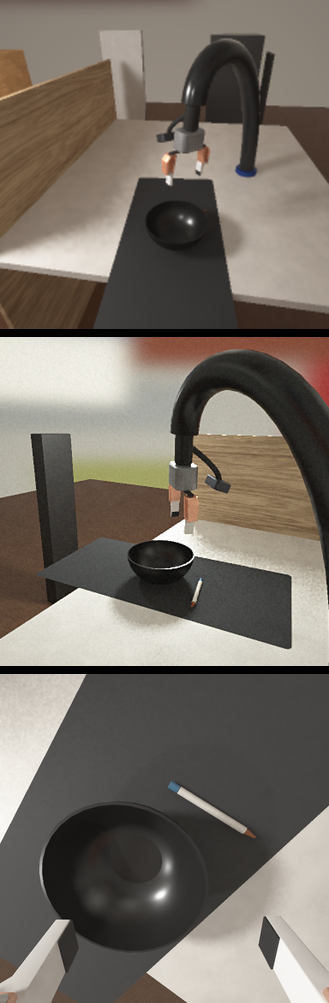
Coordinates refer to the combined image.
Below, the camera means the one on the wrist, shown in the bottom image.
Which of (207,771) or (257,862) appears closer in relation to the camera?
(207,771)

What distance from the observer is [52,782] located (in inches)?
10.48

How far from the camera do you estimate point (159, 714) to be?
0.231 m

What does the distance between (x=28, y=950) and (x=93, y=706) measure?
1.351 ft

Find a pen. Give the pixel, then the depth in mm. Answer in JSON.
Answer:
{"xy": [210, 809], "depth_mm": 252}

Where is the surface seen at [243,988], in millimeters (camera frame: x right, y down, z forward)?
(139, 264, 359)

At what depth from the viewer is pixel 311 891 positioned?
0.288 meters

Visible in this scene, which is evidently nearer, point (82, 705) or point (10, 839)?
point (82, 705)

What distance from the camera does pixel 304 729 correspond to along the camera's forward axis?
0.225 metres

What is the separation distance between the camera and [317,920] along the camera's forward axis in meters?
0.303

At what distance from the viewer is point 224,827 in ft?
0.879

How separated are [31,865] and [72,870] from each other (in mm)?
92

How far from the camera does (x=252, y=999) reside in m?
0.365

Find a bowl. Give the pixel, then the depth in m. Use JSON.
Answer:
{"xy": [124, 876], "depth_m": 0.299}

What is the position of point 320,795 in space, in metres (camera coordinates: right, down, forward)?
(0.188, -0.051, 0.246)

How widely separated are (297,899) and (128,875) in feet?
0.810

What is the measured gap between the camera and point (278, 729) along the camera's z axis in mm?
227

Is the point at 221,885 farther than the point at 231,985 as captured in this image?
No

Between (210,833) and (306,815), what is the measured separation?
119mm
